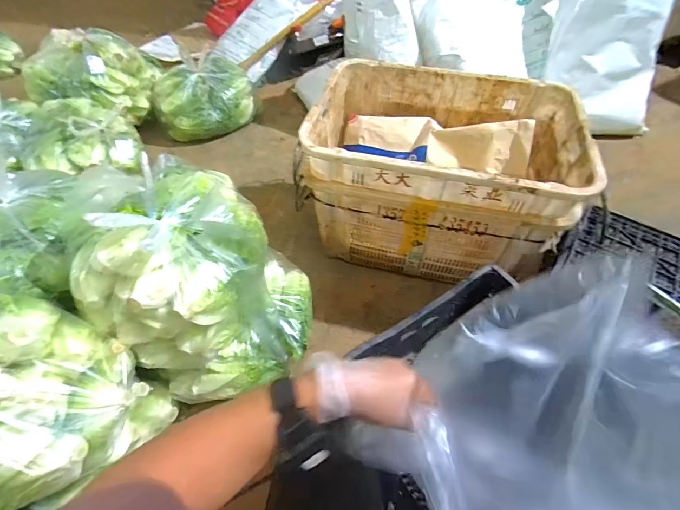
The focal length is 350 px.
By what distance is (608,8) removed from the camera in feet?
4.208

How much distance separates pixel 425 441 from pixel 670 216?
4.919 ft

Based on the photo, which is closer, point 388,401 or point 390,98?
point 388,401

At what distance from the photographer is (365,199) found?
2.872 ft

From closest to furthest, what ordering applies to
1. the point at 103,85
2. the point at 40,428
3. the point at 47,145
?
the point at 40,428
the point at 47,145
the point at 103,85

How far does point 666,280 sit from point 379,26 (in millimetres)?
1205

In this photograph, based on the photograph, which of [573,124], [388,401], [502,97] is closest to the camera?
[388,401]

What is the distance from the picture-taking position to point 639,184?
1404 millimetres

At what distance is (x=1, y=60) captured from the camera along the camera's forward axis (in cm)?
185.8

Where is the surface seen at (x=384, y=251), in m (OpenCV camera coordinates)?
(0.134, -0.011, 1.035)

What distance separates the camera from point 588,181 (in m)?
0.742

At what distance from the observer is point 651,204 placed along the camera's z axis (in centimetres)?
133.7

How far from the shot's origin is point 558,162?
35.79 inches

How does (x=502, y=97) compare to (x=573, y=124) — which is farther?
(x=502, y=97)

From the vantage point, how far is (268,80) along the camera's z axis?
189.6 centimetres

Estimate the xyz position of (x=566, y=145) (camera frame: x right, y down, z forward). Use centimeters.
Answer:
(58.3, -28.2, 88.8)

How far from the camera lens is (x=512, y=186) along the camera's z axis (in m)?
0.719

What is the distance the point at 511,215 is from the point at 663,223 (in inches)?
37.44

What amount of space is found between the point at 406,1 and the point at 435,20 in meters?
0.121

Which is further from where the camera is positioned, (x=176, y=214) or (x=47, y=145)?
(x=47, y=145)

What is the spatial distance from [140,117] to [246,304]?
1235 mm

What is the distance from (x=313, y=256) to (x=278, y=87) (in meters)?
1.184

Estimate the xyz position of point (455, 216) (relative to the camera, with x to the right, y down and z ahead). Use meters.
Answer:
(0.280, -0.094, 0.836)
